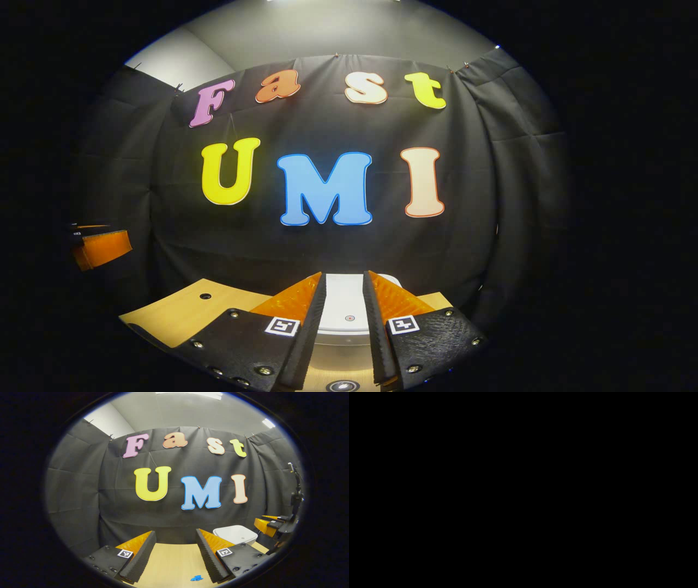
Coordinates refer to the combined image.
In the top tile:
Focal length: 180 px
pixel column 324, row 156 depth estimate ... 60.8 cm
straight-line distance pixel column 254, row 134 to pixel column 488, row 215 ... 109.2 cm
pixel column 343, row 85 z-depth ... 60.7 cm
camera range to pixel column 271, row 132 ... 59.1 cm
